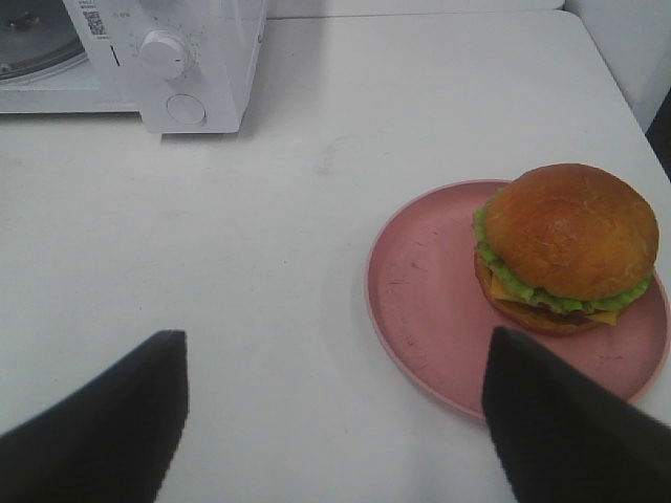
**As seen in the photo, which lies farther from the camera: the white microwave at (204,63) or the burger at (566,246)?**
the white microwave

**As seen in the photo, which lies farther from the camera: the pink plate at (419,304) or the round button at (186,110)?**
the round button

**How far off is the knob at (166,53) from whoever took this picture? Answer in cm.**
43.4cm

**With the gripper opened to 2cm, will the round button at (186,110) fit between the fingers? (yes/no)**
no

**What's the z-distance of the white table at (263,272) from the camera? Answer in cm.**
42.8cm

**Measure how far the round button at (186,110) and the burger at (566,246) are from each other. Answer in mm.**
356mm

